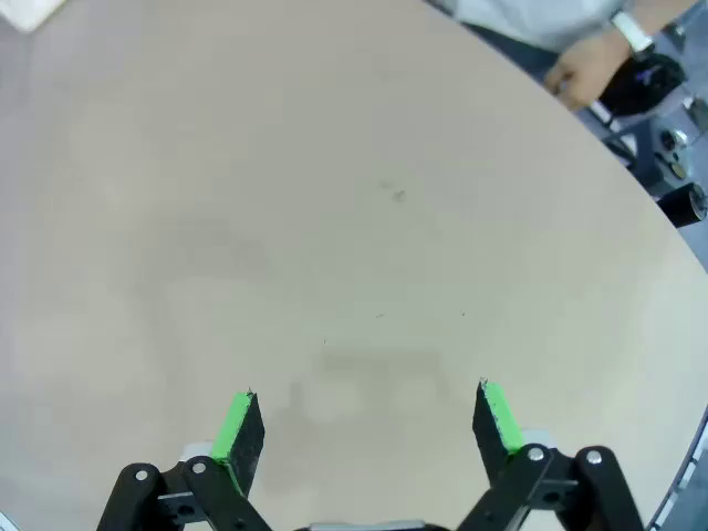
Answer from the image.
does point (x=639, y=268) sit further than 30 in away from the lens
no
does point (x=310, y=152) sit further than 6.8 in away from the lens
yes
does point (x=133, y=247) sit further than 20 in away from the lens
no
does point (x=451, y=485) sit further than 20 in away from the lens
no
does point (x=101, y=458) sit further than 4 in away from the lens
yes
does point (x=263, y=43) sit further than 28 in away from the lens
no
